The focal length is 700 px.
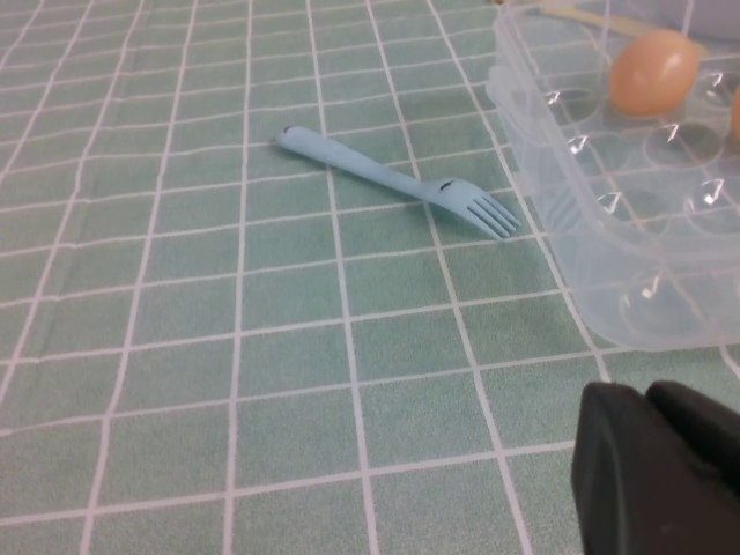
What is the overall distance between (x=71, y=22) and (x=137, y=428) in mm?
452

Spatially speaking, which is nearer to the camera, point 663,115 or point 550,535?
point 550,535

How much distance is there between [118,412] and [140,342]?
0.121 feet

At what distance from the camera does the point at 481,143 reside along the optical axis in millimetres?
396

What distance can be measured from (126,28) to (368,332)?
0.40 metres

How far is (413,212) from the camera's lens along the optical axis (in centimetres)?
35.3

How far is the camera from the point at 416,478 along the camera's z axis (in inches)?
9.47

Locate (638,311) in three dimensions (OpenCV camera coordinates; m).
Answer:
(0.097, 0.010, 0.257)

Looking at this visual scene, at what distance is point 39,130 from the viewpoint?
0.45 meters

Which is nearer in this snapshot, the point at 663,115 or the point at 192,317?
the point at 192,317

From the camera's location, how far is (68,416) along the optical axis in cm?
27.4

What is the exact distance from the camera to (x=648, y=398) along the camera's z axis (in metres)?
0.10

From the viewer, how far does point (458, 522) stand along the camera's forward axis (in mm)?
228

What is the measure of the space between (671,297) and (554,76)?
21.2 centimetres

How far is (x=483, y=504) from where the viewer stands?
0.759 feet

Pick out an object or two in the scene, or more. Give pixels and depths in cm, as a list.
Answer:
- box (624, 278): 24.9 cm

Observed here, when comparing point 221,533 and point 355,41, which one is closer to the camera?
point 221,533

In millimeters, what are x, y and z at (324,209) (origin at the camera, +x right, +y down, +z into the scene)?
(-25, -38, 362)
